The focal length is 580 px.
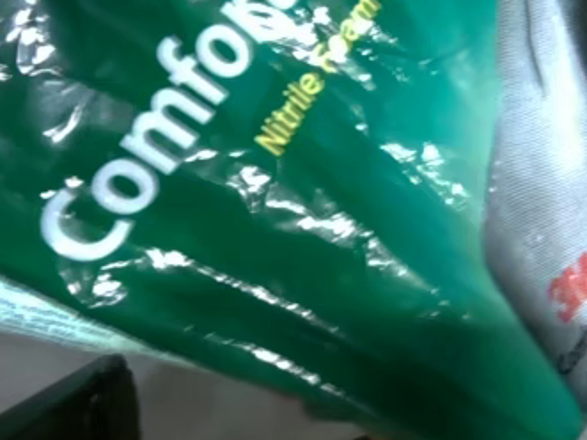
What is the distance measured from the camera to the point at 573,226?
99 mm

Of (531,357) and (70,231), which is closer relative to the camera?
(70,231)

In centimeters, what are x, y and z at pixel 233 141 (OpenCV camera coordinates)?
(-0.8, -1.1, 8.0)

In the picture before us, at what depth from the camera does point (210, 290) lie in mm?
80

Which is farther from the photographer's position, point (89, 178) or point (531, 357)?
point (531, 357)

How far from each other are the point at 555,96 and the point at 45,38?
81 millimetres

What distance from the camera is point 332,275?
8.4cm

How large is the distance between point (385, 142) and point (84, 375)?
56mm

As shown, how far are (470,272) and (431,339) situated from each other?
1.3 centimetres

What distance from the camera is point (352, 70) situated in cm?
8.5

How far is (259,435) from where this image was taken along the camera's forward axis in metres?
0.153

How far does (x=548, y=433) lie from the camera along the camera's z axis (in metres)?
0.097

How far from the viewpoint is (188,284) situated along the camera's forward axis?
0.079 metres

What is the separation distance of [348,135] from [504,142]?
3.0cm

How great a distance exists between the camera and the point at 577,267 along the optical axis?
0.099 metres

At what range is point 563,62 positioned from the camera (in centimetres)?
9.8

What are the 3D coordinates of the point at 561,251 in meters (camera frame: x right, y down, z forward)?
(0.048, 0.006, 0.098)

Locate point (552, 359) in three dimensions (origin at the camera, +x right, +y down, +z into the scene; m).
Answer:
(0.046, 0.025, 0.097)
